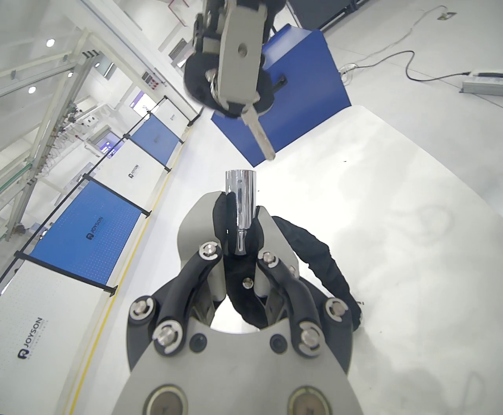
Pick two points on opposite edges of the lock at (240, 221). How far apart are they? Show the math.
Real size ≈ 5.1 cm
Edge pixels: (240, 169), (240, 254)
Apparent size = 254 - 169 = 85 px
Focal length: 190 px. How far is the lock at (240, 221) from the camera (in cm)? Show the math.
Depth = focal length × real size / apparent size = 190 × 5.1 / 85 = 11.4 cm
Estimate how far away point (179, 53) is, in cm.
535.1
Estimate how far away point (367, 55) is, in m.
1.79
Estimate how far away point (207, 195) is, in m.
0.12
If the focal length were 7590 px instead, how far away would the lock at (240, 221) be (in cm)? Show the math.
Depth = focal length × real size / apparent size = 7590 × 5.1 / 85 = 455.4 cm
